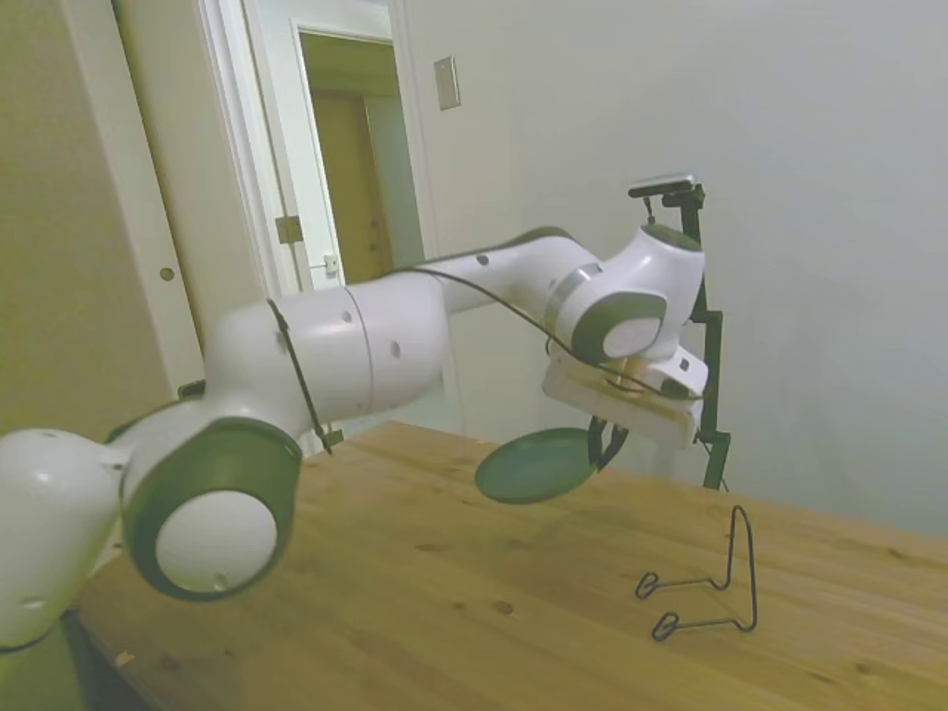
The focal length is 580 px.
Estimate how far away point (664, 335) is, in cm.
62.4
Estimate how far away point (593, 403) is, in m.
0.727
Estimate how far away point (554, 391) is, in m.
0.748
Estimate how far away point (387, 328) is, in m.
0.439
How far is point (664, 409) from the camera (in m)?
0.684
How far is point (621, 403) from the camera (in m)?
0.706
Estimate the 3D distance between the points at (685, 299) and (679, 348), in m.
0.095
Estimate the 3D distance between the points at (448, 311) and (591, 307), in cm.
14.5
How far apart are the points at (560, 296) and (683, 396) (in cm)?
19.5
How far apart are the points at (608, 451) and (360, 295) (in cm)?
44.4
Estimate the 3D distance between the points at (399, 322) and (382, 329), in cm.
1.5
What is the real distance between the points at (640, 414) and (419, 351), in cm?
35.4
